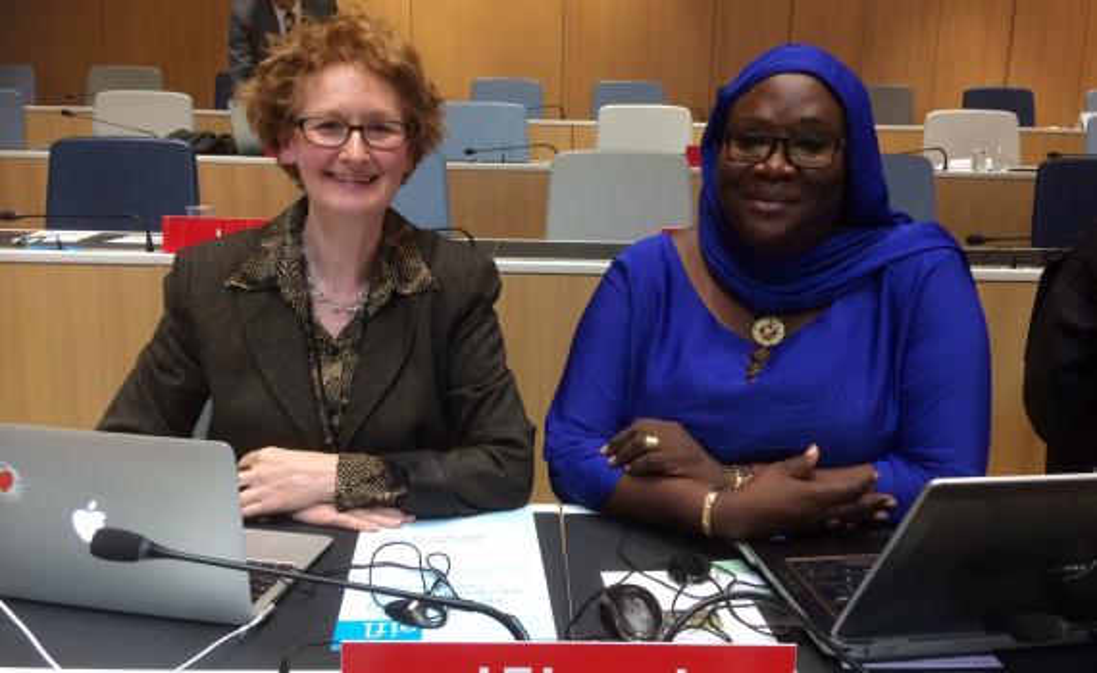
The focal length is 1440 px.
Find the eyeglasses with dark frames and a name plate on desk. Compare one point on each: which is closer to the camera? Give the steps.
Eyeglasses with dark frames: pixel (791, 145), depth ≈ 164.2 cm
Name plate on desk: pixel (203, 229), depth ≈ 240.1 cm
Comparison: 164.2 < 240.1
Closer: eyeglasses with dark frames
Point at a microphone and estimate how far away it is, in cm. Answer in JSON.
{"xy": [147, 548], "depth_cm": 124.7}
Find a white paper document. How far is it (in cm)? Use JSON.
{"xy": [468, 570], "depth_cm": 143.7}
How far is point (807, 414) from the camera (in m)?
1.653
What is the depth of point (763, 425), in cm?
166.1
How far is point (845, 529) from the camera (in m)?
1.545
